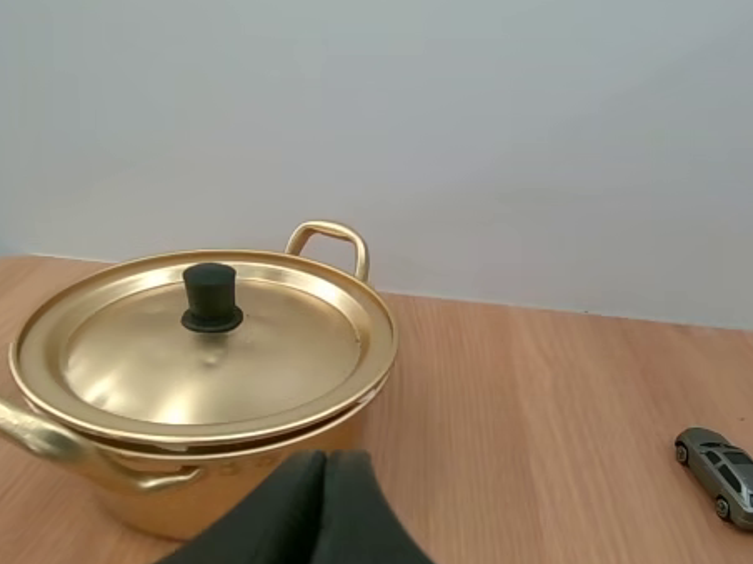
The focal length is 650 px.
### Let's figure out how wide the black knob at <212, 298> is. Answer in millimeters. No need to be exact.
20 mm

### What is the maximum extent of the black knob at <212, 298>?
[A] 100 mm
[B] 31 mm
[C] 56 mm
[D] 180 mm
B

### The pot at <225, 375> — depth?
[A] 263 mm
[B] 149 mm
A

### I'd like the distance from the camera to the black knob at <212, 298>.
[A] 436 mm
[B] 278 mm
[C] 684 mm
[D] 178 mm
B

